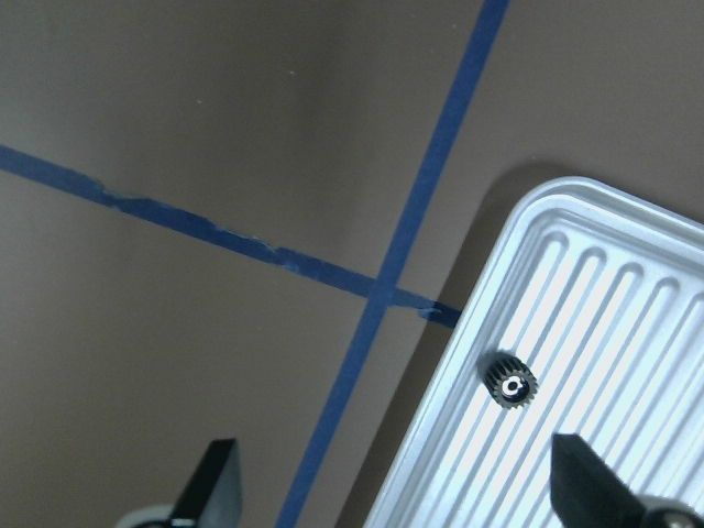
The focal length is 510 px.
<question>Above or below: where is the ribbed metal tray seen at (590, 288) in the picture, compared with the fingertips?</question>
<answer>Above</answer>
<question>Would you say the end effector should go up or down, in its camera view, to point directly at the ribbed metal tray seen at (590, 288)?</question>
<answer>Up</answer>
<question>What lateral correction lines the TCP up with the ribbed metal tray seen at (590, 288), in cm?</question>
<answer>Right 9.5 centimetres</answer>
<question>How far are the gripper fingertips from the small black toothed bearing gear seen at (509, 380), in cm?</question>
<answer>Roughly 9.2 centimetres</answer>
